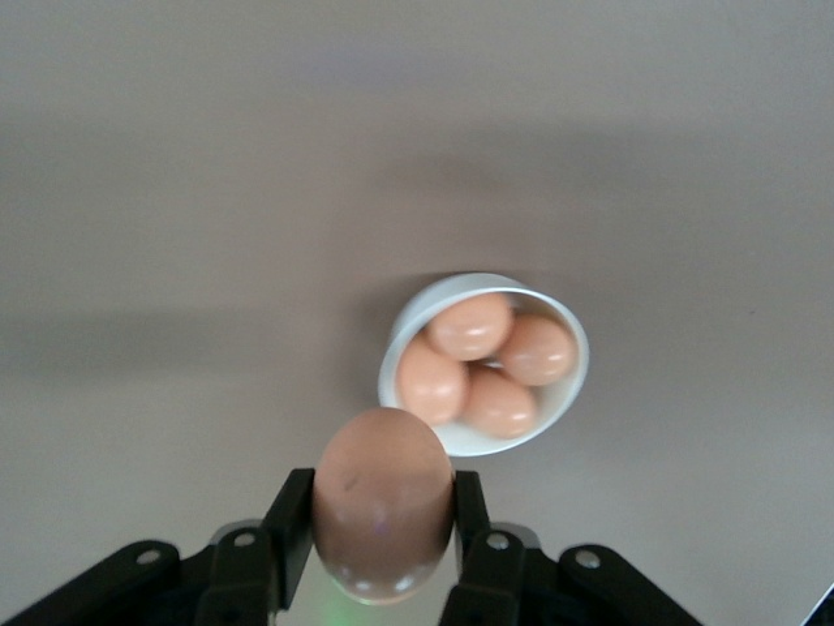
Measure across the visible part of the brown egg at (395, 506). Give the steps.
Actual size ≈ 3.8 cm
Opposite edges: (313, 506), (451, 506)
Apparent size = 451 − 313 = 138 px
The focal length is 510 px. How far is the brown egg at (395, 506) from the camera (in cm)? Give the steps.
Distance from the camera = focal length × actual size ÷ apparent size = 510 × 3.8 ÷ 138 = 14.0 cm
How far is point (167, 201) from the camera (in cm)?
25.4
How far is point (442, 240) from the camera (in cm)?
29.0
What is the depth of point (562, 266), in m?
0.312
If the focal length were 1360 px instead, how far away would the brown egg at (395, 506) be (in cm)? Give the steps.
Distance from the camera = focal length × actual size ÷ apparent size = 1360 × 3.8 ÷ 138 = 37.4 cm
